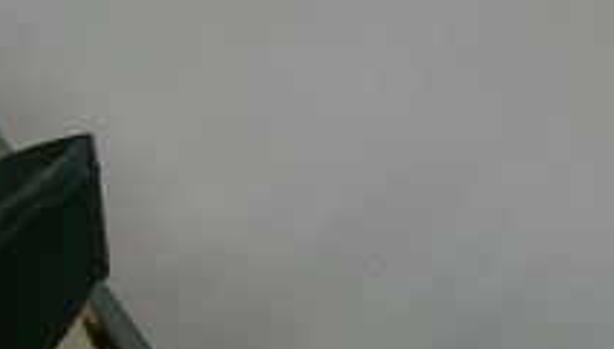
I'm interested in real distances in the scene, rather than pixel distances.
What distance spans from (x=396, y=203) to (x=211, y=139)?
0.085 meters

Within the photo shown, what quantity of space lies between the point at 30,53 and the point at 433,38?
0.201 meters

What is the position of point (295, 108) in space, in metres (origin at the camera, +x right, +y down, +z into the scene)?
(-0.005, -0.030, 0.285)

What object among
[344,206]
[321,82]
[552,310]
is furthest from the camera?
[321,82]

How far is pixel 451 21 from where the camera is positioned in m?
0.315

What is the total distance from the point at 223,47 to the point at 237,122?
5.2 cm

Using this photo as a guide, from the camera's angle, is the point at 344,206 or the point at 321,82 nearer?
the point at 344,206

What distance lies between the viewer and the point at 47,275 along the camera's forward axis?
76 mm

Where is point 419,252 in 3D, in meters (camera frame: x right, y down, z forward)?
(0.043, 0.029, 0.237)

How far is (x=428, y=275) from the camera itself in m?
0.232

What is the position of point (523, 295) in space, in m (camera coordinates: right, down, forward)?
(0.078, 0.043, 0.224)

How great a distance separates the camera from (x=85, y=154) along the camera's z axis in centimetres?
8.3

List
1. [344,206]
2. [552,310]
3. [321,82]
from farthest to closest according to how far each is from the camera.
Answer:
[321,82] > [344,206] > [552,310]

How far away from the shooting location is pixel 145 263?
9.47 inches

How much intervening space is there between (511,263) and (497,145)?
2.24 inches

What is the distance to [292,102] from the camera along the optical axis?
0.942 feet

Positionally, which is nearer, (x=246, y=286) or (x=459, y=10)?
(x=246, y=286)

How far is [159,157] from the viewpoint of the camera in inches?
10.69

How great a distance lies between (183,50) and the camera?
0.311 meters

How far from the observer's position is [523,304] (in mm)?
223

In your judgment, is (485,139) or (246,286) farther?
(485,139)

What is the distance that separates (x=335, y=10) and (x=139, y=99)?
0.364 feet

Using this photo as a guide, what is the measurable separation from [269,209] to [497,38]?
0.148 metres
